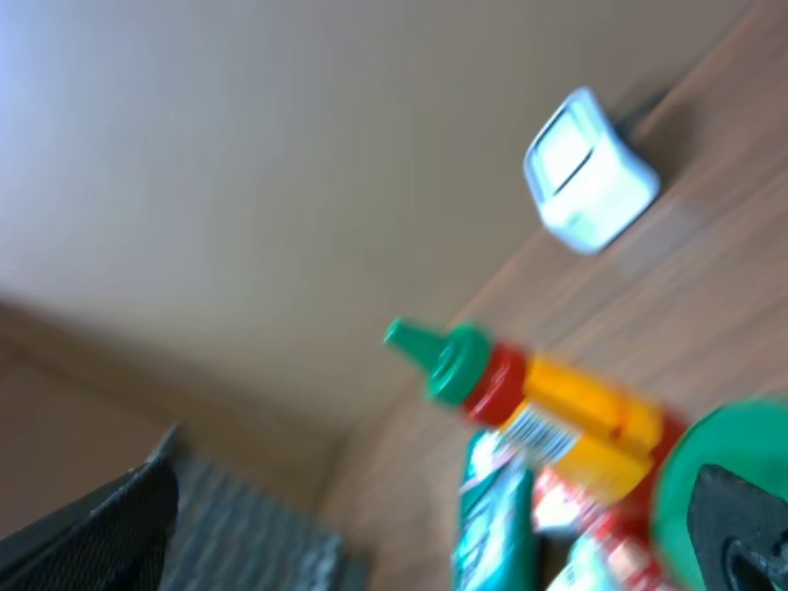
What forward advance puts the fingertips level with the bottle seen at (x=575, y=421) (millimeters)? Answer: 124 mm from the fingertips.
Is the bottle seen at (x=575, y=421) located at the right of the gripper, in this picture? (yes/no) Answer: Yes.
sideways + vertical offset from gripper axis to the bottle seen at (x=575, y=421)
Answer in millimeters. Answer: It's 63 mm right and 81 mm down.
